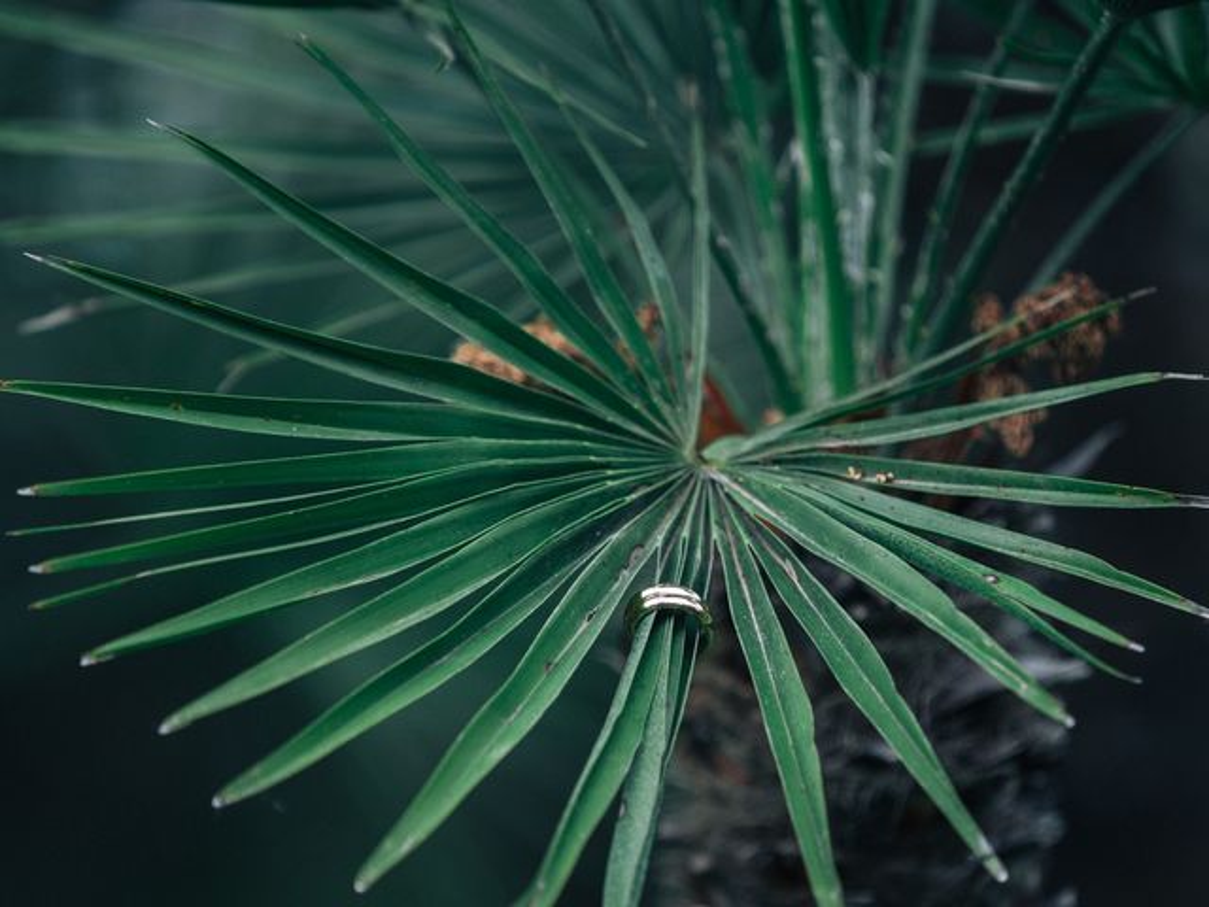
The dried brown flower cluster @ (x=1043, y=354) is roughly 4cm across.
A ruler laid along the silver ring would read about 2cm.
Of the dried brown flower cluster @ (x=1043, y=354) and the narrow green frond segment @ (x=350, y=465), the camera is farther from the dried brown flower cluster.
The plant stem @ (x=1022, y=184) and the silver ring differ in depth, and the closer of them is the silver ring.
